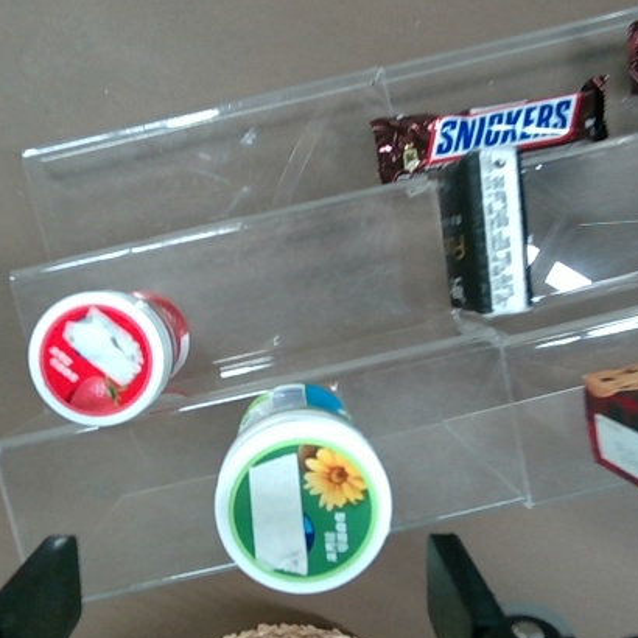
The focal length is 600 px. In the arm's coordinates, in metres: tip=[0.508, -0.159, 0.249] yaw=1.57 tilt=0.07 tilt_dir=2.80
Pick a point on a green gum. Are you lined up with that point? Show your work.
Green gum: at (302, 495)
Going straight down, the gripper lands at: (260, 504)
Error right in the picture ≈ 0.013 m
Error up in the picture ≈ 0.003 m
Picture right, in the arm's axes = (cos(yaw), sin(yaw)) = (cos(1.57), sin(1.57)) = (0.001, 1.000)
Picture up, in the arm's axes = (-sin(yaw), cos(yaw)) = (-1.000, 0.001)
Move = error right × picture right + error up × picture up = 0.013 × (0.001, 1.000) + 0.003 × (-1.000, 0.001) = (-0.003, 0.013) m
Target = tip + move = (0.508, -0.159) + (-0.003, 0.013) = (0.505, -0.146) m
Length of the move = √((-0.003)² + 0.013²) = 0.013 m
Lined up (within 0.02 m)? 0.013 < 0.02, so yes
